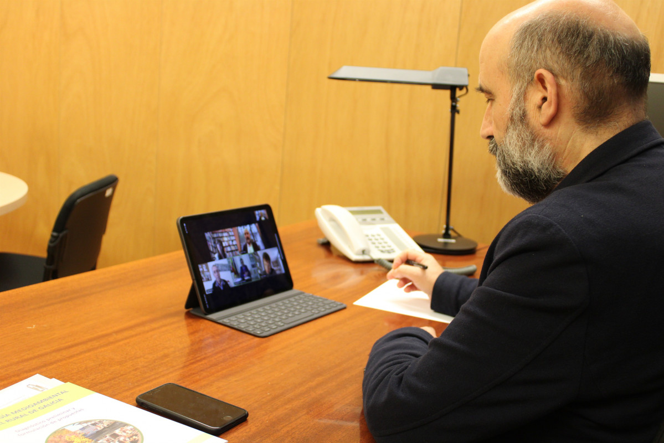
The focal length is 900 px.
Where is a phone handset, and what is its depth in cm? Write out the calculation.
Location: (343, 231)
Opposite edges: (321, 206), (367, 259)
Size in the image = √((367 - 321)² + (259 - 206)²) = 70 px
Actual size ≈ 14.0 cm
Distance = focal length · actual size / size in the image = 900 · 14.0 / 70 = 180.0 cm
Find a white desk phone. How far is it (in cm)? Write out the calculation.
Location: (369, 235)
Opposite edges: (314, 212), (474, 272)
Size in the image = √((474 - 314)² + (272 - 212)²) = 171 px
Actual size ≈ 34.6 cm
Distance = focal length · actual size / size in the image = 900 · 34.6 / 171 = 182.1 cm
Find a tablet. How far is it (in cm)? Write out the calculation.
Location: (234, 256)
Opposite edges: (177, 224), (291, 288)
Size in the image = √((291 - 177)² + (288 - 224)²) = 131 px
Actual size ≈ 21.2 cm
Distance = focal length · actual size / size in the image = 900 · 21.2 / 131 = 145.6 cm
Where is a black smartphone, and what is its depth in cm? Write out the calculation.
Location: (192, 408)
Opposite edges: (139, 395), (243, 420)
Size in the image = √((243 - 139)² + (420 - 395)²) = 107 px
Actual size ≈ 14.1 cm
Distance = focal length · actual size / size in the image = 900 · 14.1 / 107 = 118.6 cm
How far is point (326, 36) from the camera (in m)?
2.425
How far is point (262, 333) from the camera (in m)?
1.378
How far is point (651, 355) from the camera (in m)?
1.098
